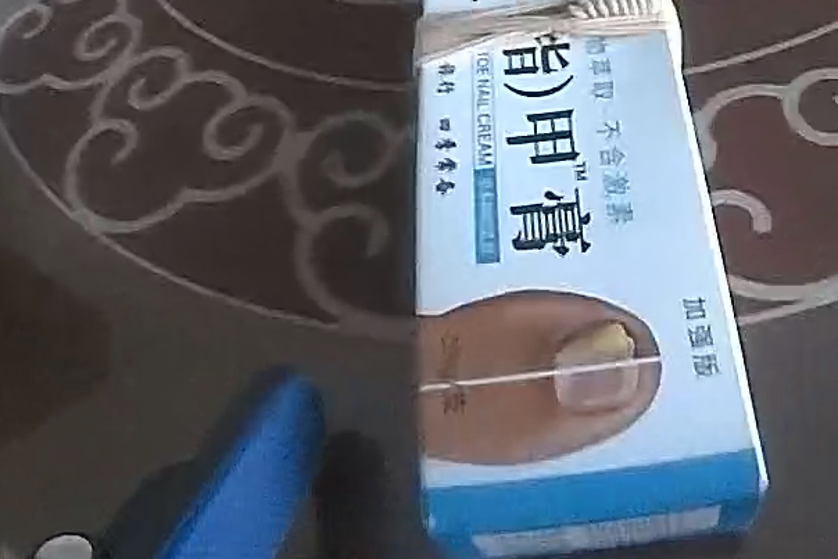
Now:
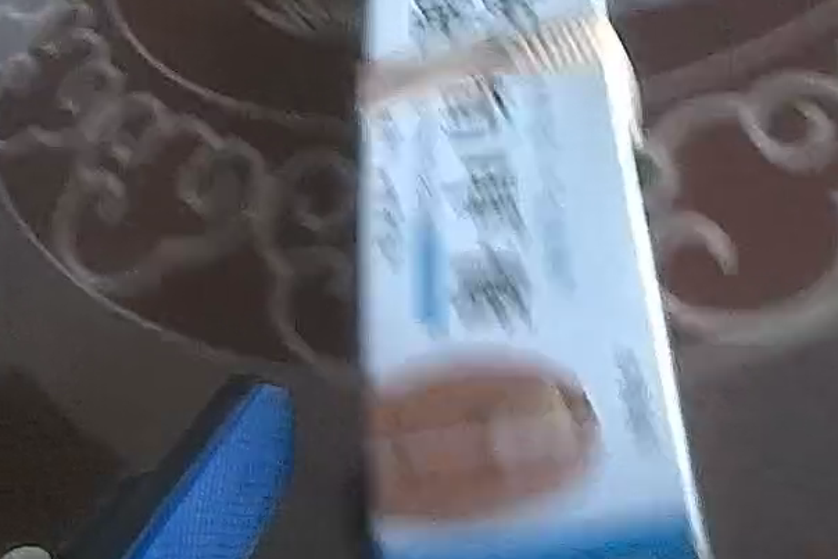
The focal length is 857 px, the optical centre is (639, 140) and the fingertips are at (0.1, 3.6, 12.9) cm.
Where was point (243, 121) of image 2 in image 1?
[272, 79]
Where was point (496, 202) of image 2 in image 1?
[560, 155]
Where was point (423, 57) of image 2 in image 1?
[486, 17]
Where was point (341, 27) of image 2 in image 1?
out of view
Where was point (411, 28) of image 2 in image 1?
out of view
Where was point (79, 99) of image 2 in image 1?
[98, 50]
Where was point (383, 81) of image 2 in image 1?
[445, 37]
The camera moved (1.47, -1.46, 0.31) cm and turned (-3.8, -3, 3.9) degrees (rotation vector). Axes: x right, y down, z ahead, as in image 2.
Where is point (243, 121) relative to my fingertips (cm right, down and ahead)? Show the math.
Same point in image 1: (272, 79)
Lens distortion: too large to triangulate
Depth by eye ~ 16.2 cm
Right of the camera ~ -8.1 cm
Down from the camera ~ -0.4 cm
From the fingertips = (right, down, depth) - fingertips = (-8.1, -0.4, 16.2) - (0.1, 3.6, 12.9) = (-8.2, -4.0, 3.3) cm
Would the fingertips close on that exact spot? no
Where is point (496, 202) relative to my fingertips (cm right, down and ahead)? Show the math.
Same point in image 1: (560, 155)
Lens distortion: small
Corrected for the turn = (560, 155) rotated by (3.8, 3, -3.9) degrees = (604, 102)
Parallax in x = 604 - 496 = 108 px
Pixels from centre = 604 - 639 = -35 px
Depth = (focal length * move right - pixels from centre * move ahead) / parallax = (857 * 1.47 - (-35) * 0.31) / 108 = (1259.79 - (-10.85)) / 108 = 1270.64 / 108 = 11.8 cm
Right of the camera = (x - centre x) * depth / focal length = (496 - 639) * 11.8 / 857 = -2.0 cm
Down from the camera = (y - centre y) * depth / focal length = (202 - 140) * 11.8 / 857 = 0.9 cm
From the fingertips = (right, down, depth) - fingertips = (-2.0, 0.9, 11.8) - (0.1, 3.6, 12.9) = (-2.1, -2.7, -1.1) cm
Would the fingertips close on that exact spot? no
